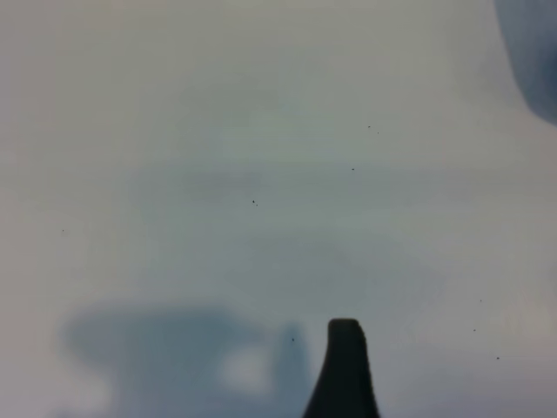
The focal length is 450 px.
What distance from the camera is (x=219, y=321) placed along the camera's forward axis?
268 mm

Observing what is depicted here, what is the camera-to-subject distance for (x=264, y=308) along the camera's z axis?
0.894 feet

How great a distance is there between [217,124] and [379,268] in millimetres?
163

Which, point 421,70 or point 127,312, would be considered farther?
point 421,70

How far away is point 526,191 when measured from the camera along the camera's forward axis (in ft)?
1.05

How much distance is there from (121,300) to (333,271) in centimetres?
13.2

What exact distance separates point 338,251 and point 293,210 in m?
0.04

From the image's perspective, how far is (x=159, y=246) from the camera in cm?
29.2

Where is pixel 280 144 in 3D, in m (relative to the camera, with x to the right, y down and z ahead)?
(-0.003, -0.039, 0.338)

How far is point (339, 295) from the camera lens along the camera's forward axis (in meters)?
0.28

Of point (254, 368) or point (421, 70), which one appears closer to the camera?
point (254, 368)

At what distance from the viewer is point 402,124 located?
1.142 feet

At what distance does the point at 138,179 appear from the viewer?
0.32 meters

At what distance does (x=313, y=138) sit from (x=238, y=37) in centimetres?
12.8

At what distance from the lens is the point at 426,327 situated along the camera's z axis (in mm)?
267

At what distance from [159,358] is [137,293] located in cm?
4.2

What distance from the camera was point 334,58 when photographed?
15.23 inches

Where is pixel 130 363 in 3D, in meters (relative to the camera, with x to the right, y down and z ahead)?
(-0.087, 0.094, 0.257)

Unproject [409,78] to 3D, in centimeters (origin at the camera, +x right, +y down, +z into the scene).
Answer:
(10.4, -9.8, 37.4)

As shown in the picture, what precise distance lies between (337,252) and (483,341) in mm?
99
